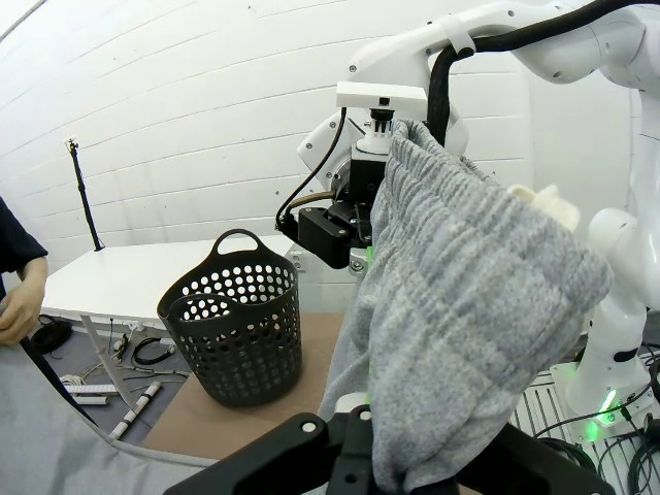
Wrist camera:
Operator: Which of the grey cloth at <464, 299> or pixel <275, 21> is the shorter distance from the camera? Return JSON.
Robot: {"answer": "grey cloth at <464, 299>"}
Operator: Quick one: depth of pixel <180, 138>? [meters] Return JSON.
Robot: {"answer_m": 1.77}
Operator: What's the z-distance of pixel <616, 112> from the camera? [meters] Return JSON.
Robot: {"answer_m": 1.28}
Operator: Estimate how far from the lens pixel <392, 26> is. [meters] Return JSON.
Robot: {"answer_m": 1.42}
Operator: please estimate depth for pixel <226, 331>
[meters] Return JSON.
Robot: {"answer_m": 0.50}
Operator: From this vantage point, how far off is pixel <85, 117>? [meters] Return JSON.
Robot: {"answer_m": 1.82}
